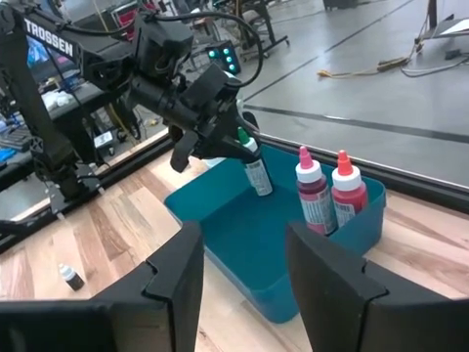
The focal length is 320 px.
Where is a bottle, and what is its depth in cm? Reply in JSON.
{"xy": [316, 199], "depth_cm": 37.2}
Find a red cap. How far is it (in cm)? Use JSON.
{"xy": [344, 165], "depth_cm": 32.8}
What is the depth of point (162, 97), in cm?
45.1
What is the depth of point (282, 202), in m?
0.490
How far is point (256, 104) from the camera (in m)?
3.610
